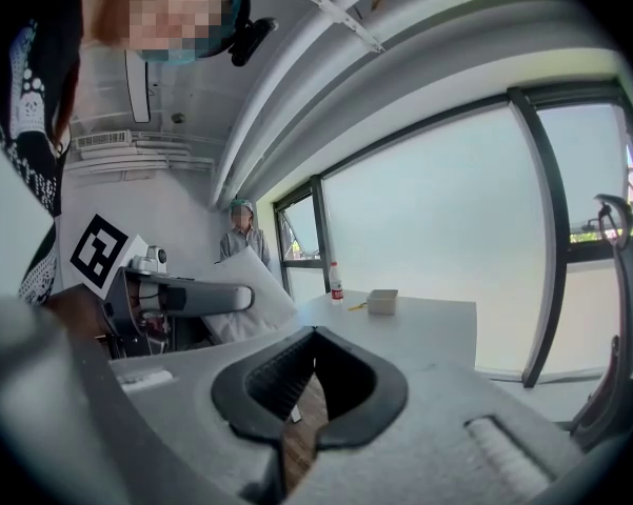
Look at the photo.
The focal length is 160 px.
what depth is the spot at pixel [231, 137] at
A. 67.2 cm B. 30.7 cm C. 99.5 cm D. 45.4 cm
C
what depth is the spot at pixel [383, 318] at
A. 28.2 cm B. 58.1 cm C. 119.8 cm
B
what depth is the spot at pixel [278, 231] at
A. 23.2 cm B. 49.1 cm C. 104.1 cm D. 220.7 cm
D
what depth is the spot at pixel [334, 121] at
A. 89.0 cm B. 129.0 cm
A
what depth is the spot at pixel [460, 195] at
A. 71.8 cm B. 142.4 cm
A
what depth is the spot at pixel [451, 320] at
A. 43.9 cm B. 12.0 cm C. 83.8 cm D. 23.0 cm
A
